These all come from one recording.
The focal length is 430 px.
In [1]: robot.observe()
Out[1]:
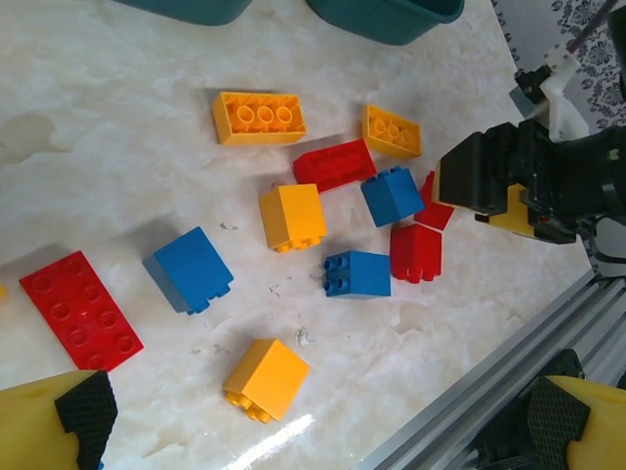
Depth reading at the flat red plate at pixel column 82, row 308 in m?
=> 0.222
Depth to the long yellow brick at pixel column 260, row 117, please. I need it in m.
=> 0.318
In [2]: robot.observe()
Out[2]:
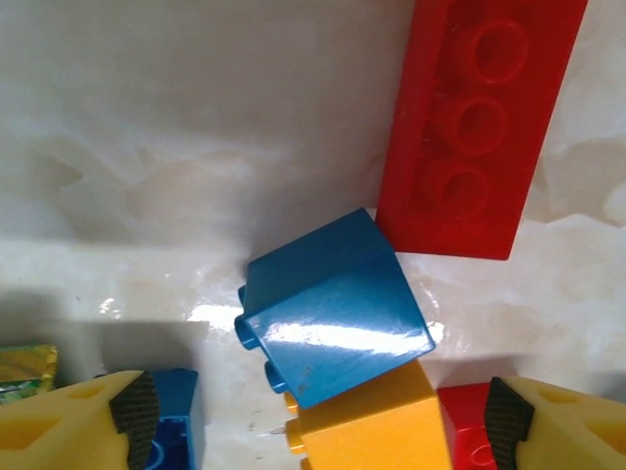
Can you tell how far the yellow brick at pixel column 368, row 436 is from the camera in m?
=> 0.115
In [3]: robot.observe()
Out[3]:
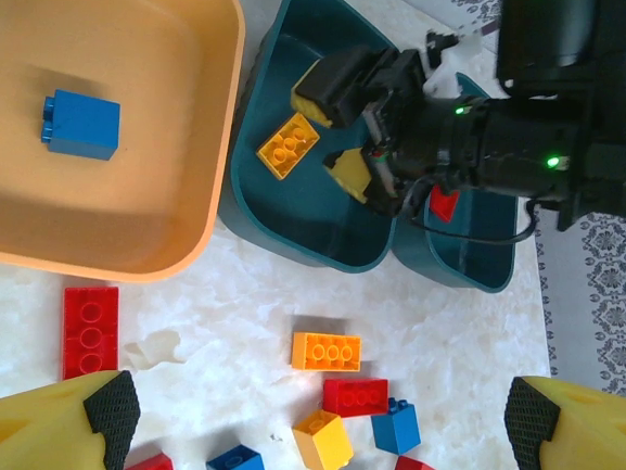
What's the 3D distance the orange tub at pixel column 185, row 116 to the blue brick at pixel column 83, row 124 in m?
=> 0.091
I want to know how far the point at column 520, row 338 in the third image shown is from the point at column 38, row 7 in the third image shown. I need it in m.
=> 0.653
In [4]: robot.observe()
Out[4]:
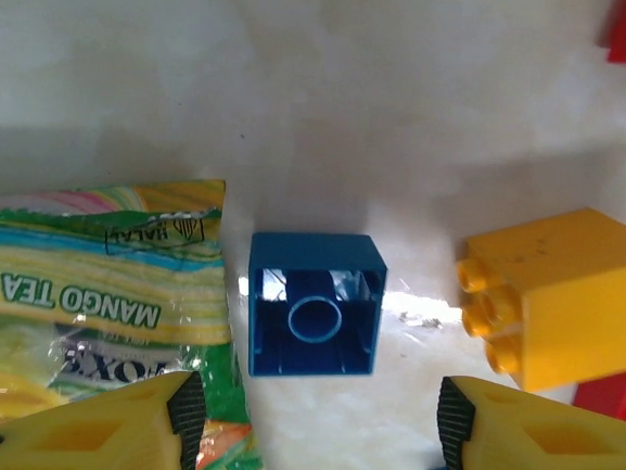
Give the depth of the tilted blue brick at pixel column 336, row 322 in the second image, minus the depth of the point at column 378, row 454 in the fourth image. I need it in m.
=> -0.054
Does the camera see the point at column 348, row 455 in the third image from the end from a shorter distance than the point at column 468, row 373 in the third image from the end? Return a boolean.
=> true
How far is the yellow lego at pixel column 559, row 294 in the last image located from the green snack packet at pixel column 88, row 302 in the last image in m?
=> 0.105
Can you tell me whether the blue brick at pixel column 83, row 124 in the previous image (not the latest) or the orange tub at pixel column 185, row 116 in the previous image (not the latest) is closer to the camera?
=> blue brick
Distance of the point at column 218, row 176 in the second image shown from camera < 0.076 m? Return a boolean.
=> false
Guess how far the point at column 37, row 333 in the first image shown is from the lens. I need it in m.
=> 0.225
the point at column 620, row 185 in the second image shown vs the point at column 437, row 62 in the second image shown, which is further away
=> point at column 620, row 185 in the second image shown
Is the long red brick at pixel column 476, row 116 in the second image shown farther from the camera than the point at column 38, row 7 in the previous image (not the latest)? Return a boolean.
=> false
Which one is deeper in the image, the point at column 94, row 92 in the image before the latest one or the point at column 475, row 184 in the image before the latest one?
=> point at column 94, row 92 in the image before the latest one
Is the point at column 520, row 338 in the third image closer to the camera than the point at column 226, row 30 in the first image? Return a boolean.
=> false
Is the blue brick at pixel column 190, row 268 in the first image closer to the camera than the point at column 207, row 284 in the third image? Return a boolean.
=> true
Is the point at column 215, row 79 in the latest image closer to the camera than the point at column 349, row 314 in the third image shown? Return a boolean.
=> true
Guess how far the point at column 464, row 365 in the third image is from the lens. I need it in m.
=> 0.521
